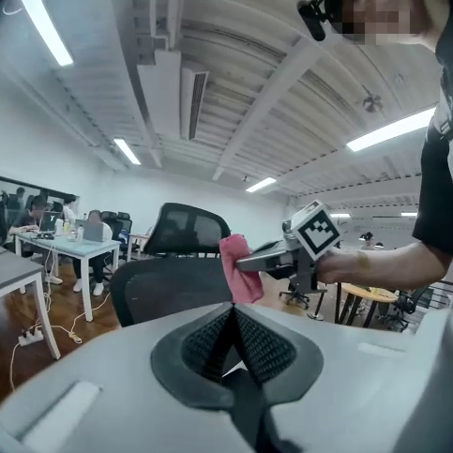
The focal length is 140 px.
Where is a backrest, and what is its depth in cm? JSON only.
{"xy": [186, 229], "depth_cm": 40.6}
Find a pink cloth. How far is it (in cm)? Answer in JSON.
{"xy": [244, 284], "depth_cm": 26.8}
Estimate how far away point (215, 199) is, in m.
4.06
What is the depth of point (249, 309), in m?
0.10
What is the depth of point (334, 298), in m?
2.67
